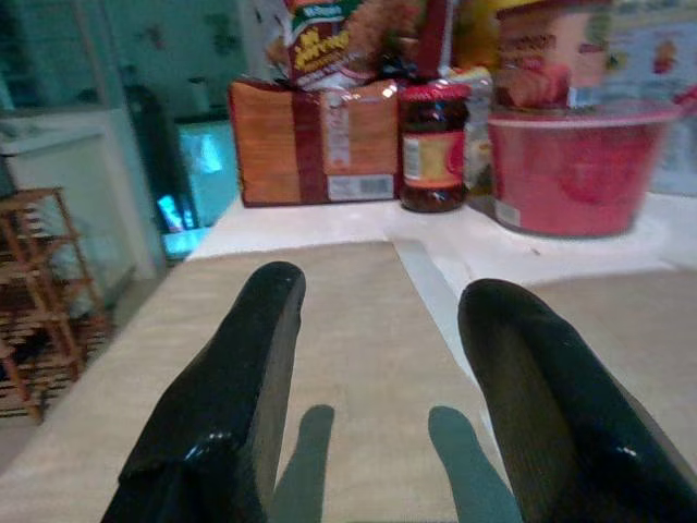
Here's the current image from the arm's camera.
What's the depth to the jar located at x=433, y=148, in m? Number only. 0.379
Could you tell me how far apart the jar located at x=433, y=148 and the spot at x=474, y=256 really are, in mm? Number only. 119
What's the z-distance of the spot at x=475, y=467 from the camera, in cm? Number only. 14.4
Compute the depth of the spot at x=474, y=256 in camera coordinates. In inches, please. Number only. 12.0
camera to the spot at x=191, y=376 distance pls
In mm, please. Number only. 65
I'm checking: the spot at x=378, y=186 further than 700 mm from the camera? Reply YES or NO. NO
